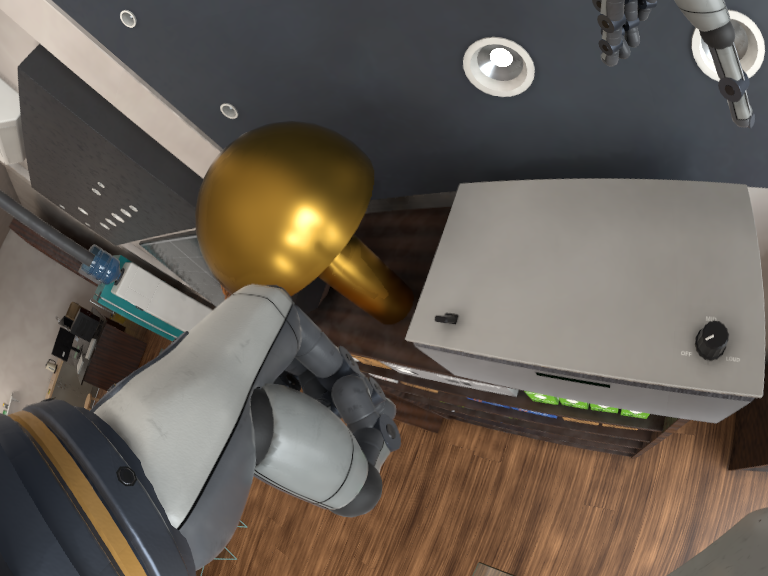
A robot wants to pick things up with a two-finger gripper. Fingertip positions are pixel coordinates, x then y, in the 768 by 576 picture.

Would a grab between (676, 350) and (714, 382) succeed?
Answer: No

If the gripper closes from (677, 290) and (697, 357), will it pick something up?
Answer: No

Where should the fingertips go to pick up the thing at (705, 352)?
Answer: [[691, 328], [729, 358]]

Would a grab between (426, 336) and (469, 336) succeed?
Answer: No

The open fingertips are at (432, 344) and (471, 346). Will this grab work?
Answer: No

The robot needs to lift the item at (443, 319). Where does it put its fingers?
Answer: [[427, 321], [472, 319]]

